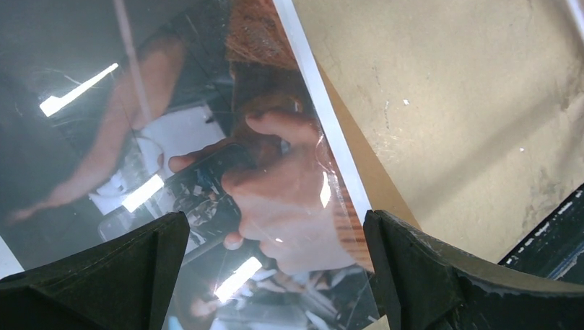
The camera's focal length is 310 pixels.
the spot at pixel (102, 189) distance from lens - 9.7 inches
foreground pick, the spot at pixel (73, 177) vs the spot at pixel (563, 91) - The spot at pixel (73, 177)
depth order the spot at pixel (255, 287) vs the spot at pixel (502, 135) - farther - The spot at pixel (502, 135)
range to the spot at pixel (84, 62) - 9.2 inches
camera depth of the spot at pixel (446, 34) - 12.3 inches
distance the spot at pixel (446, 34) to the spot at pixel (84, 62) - 13.0 inches
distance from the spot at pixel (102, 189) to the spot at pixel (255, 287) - 6.2 inches
